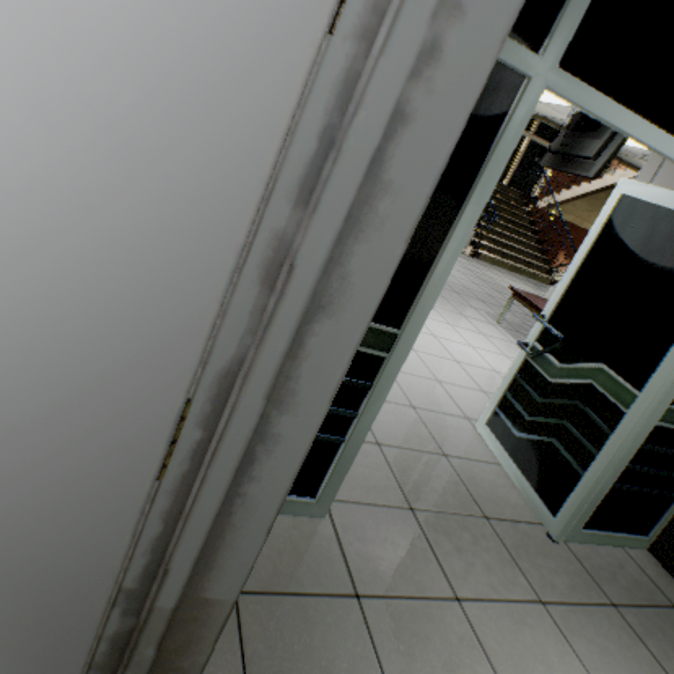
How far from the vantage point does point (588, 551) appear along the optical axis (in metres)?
3.13

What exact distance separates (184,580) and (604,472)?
8.23 feet

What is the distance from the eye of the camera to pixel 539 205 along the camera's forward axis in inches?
578

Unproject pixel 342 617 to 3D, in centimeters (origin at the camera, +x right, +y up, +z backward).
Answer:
(2, -103, -204)

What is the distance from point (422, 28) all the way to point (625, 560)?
3.44 m

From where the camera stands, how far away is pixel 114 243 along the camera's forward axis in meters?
0.71

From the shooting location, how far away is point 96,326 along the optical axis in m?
0.76

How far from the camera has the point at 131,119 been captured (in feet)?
2.10

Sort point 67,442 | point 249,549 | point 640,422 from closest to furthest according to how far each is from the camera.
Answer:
point 67,442
point 249,549
point 640,422

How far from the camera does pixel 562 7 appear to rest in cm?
161

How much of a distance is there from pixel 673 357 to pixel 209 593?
249 centimetres

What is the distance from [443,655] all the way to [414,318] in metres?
1.27

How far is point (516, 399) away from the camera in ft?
11.9

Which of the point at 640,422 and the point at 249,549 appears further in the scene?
the point at 640,422

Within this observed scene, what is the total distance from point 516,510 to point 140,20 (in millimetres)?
3214

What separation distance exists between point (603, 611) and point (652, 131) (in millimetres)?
2264

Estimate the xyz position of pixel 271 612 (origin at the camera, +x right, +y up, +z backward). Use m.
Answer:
(-0.23, -0.96, -1.94)

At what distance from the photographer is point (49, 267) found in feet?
2.35

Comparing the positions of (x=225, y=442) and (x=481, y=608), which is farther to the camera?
(x=481, y=608)

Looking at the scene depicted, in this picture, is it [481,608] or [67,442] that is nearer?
[67,442]

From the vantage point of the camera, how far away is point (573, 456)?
308 cm

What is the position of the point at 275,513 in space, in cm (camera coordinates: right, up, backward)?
(-12, -35, -108)

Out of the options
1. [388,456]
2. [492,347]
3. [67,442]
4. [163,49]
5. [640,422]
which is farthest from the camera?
[492,347]
